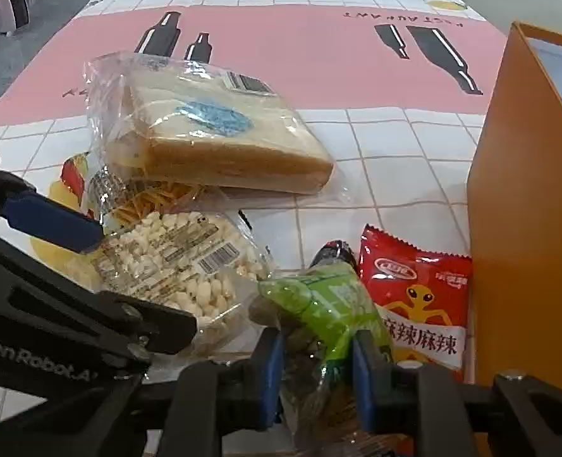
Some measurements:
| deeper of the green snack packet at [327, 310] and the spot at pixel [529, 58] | spot at pixel [529, 58] |
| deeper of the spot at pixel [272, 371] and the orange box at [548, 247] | orange box at [548, 247] |
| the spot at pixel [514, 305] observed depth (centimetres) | 16 |
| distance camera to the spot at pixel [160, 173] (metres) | 0.23 |
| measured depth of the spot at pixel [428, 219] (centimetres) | 27 |
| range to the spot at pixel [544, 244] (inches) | 6 |
